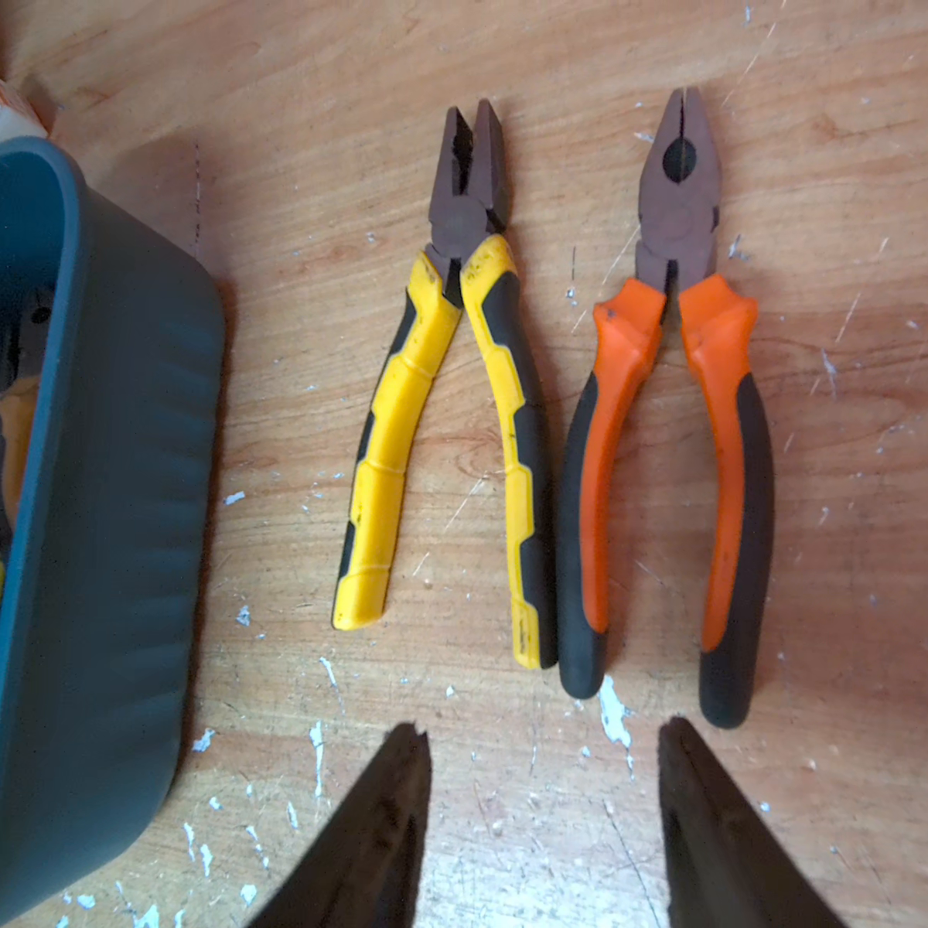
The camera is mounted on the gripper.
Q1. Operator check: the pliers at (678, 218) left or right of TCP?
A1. Right

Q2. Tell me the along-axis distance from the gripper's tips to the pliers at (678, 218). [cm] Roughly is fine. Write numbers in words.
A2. Ten centimetres

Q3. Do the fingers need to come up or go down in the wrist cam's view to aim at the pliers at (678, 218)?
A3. Up

